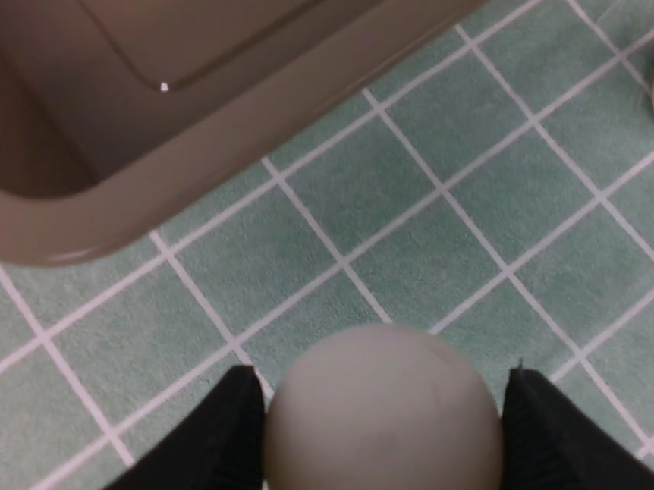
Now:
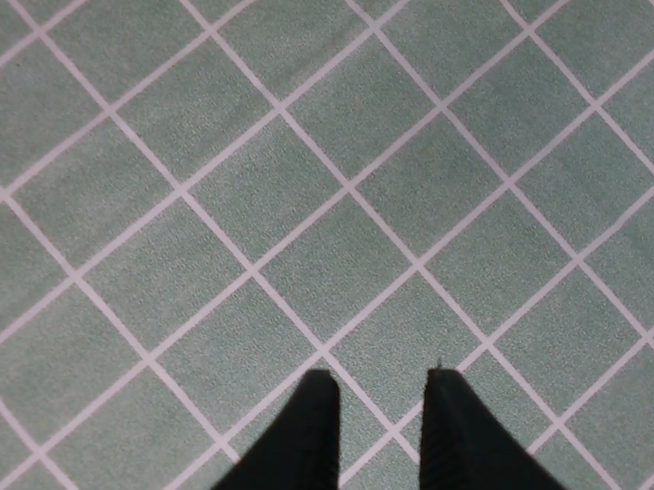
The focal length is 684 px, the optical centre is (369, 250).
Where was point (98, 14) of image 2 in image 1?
[295, 328]
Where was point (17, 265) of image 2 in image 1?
out of view
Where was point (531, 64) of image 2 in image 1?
out of view
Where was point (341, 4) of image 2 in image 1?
[543, 327]
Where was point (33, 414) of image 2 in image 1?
out of view
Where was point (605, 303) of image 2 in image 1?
out of view
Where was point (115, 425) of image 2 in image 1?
out of view
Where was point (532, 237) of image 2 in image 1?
out of view
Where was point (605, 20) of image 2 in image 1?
out of view
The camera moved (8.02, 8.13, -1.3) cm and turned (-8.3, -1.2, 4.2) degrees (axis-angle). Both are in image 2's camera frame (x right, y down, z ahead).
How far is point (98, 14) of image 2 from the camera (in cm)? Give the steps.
Same point in image 1: (295, 328)
Lens distortion: small
With the camera's turn undone = (295, 328) rotated by (8.3, 1.2, -4.2) degrees = (312, 233)
Shift in y = 233 - 14 = 219 px
Pixels from centre = 233 - 250 = -17 px
Depth = (focal length * move down - pixels from centre * move ahead) / shift = (684 * 8.13 - (-17) * (-1.3)) / 219 = (5560.92 - 22.1) / 219 = 5538.82 / 219 = 25.3 cm
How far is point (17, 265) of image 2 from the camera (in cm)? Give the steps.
Same point in image 1: out of view, so can't triangulate
Depth ~ 24.3 cm
